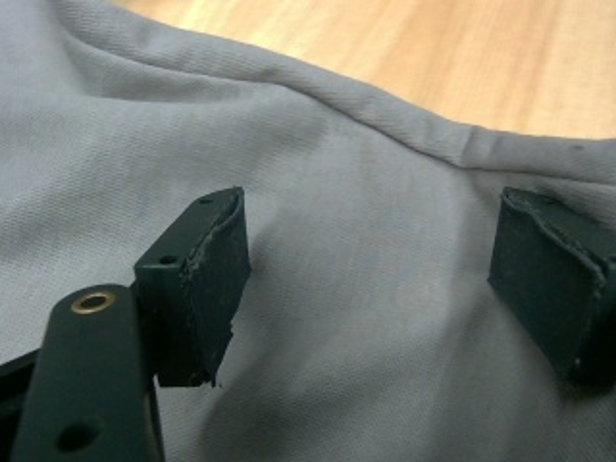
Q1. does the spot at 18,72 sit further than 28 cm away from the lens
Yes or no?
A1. No

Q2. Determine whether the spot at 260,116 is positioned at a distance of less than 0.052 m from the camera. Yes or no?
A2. No

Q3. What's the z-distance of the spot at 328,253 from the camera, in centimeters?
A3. 10.5

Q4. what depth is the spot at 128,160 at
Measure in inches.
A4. 4.7

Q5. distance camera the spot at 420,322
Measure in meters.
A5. 0.095

